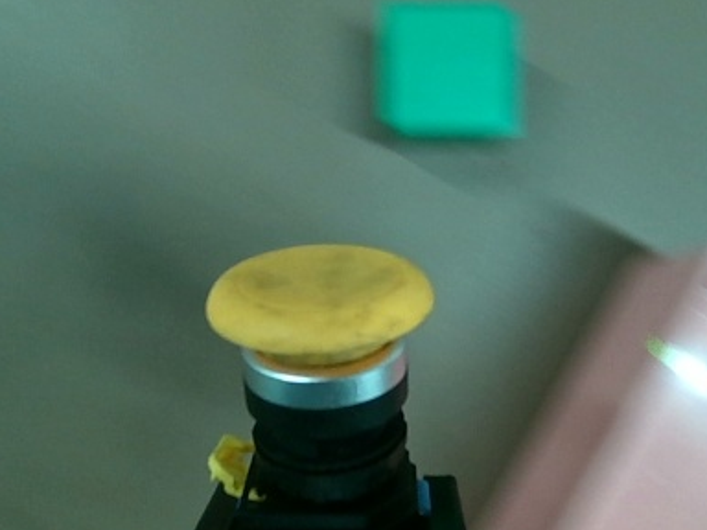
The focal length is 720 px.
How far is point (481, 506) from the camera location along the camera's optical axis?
1.056 ft

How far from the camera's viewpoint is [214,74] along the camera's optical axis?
1.045ft

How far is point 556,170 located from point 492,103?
0.207 ft

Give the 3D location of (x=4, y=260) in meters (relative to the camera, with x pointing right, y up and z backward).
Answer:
(-0.156, 0.002, -0.325)

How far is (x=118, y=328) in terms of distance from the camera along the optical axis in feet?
1.065

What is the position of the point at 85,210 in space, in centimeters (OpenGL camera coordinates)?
(-11.9, 2.4, -32.3)

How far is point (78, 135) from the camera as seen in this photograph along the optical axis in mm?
322

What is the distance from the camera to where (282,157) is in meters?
0.319

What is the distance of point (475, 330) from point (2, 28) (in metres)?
0.251

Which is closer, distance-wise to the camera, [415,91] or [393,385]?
[393,385]

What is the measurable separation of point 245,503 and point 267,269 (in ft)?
0.142

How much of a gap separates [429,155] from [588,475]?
150 millimetres

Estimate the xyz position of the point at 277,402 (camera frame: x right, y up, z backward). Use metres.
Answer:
(-0.013, -0.024, -0.123)

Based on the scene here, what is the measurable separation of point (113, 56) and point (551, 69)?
7.70 inches

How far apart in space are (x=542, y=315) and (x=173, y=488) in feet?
0.603

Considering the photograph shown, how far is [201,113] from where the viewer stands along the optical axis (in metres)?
0.319

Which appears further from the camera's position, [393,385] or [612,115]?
[612,115]

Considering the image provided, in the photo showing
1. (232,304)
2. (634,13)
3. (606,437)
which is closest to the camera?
(232,304)

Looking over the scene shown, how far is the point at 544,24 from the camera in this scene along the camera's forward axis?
313mm

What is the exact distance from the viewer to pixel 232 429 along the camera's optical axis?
1.065 feet

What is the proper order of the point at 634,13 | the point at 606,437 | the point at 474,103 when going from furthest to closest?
the point at 634,13, the point at 474,103, the point at 606,437

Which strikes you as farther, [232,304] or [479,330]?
[479,330]

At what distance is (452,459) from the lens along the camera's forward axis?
0.321 meters
